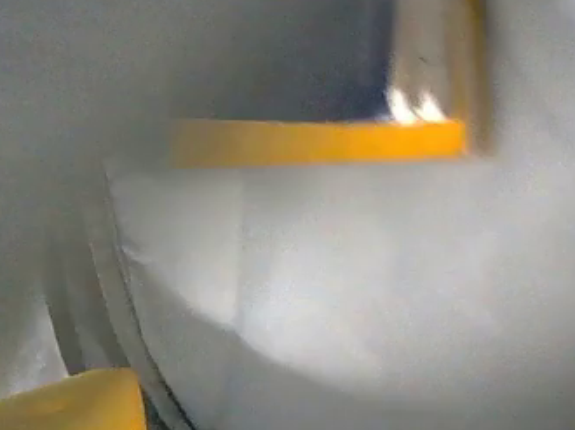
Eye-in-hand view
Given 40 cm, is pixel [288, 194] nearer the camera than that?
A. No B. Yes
B. Yes
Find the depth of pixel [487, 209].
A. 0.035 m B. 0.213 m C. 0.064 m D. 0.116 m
B. 0.213 m
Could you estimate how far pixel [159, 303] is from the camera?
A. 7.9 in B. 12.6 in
B. 12.6 in
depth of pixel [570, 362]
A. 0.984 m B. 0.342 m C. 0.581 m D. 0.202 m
D. 0.202 m
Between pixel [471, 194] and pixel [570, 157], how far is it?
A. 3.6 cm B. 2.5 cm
A. 3.6 cm
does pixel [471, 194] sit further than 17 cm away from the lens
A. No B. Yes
B. Yes
